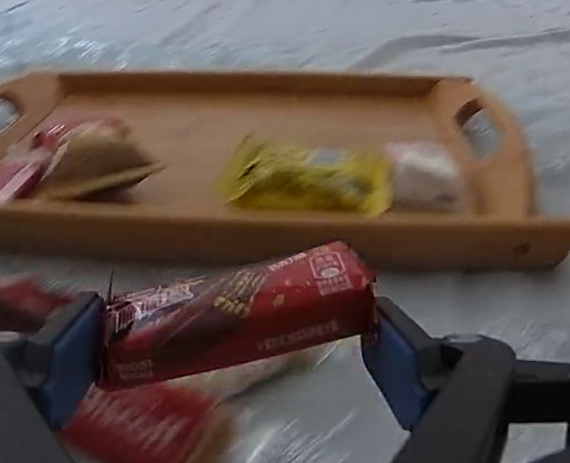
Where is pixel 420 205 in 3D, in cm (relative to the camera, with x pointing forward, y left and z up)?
(32.3, -7.0, 1.3)

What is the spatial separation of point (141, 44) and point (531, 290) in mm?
538

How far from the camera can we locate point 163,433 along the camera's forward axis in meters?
0.189

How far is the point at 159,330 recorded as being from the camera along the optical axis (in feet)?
0.429

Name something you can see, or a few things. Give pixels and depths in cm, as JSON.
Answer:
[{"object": "red biscuit bar", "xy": [235, 318], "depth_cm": 13.3}]

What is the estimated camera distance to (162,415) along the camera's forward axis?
19.3 cm

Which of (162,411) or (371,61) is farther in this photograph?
(371,61)

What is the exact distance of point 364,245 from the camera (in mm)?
291

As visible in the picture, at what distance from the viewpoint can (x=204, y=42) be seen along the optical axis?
0.706 m

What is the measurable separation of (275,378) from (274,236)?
79 mm

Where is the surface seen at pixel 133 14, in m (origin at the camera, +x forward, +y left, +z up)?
(0.882, 0.223, 0.319)

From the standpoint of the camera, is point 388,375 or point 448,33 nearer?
point 388,375

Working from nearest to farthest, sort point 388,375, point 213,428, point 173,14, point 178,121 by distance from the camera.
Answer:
point 388,375, point 213,428, point 178,121, point 173,14

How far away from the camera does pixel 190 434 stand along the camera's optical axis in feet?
0.617

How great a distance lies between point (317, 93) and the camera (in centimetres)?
50.4

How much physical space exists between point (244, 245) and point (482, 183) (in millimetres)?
144

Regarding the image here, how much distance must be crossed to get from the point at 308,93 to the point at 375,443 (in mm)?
352

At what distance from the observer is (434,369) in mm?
99
